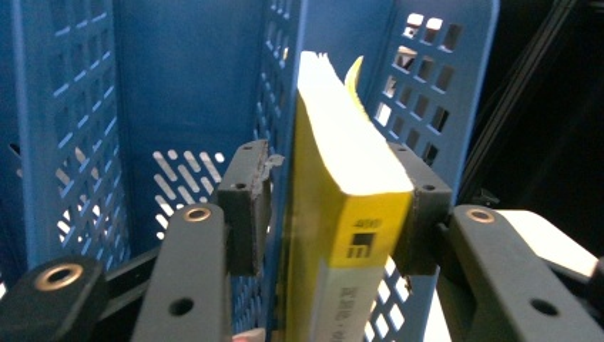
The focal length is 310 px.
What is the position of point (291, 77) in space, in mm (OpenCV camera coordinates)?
(-4, -31, 103)

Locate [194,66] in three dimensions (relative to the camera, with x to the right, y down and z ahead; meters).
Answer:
(-0.066, -0.065, 0.189)

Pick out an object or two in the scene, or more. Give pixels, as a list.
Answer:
- book (342, 214)

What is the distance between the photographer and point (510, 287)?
0.05 m

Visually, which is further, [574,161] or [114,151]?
[574,161]

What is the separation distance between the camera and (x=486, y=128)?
139.8 centimetres

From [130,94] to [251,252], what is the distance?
0.16 metres

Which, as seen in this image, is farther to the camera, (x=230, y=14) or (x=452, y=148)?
(x=230, y=14)

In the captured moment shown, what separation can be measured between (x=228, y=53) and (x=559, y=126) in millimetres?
1457

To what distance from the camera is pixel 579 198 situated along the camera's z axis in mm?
1160

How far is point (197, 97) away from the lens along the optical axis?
0.20 m

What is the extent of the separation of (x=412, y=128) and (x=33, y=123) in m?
0.17

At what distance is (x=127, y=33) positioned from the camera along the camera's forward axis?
17.2cm

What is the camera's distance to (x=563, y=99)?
117.5 cm

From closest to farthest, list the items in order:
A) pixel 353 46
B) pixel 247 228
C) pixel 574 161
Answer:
1. pixel 247 228
2. pixel 353 46
3. pixel 574 161

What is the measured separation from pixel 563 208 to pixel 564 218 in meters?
0.04

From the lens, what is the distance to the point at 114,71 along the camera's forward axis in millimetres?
169

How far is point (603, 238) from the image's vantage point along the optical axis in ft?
3.62
